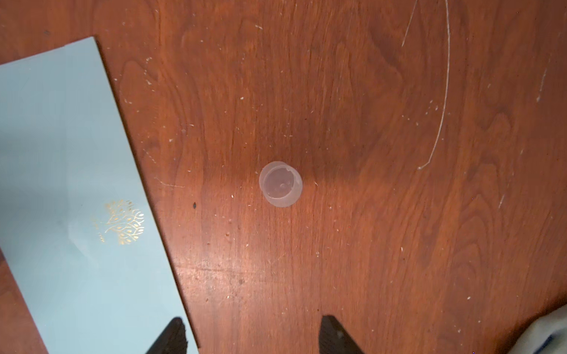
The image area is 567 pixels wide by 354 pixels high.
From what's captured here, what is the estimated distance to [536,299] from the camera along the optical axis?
230 millimetres

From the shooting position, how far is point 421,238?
0.20 meters

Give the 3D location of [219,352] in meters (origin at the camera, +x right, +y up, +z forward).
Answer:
(-0.052, -0.132, 0.189)

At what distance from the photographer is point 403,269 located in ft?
0.68

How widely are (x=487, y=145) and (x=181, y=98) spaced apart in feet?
0.73

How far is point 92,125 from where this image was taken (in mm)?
152

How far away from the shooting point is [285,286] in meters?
0.19

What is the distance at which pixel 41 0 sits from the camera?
0.464ft

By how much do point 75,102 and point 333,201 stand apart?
0.19 m

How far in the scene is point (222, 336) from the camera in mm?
188

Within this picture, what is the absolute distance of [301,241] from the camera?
189mm

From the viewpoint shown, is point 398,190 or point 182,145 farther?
point 398,190

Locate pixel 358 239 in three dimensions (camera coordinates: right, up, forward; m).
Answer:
(0.055, -0.045, 0.197)

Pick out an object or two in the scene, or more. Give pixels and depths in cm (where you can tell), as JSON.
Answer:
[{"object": "envelope", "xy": [47, 202], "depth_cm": 15.2}, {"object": "clear cap", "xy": [280, 189]}]

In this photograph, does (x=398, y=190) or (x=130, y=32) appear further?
(x=398, y=190)

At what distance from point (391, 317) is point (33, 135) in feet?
0.96

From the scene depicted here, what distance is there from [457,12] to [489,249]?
0.17m
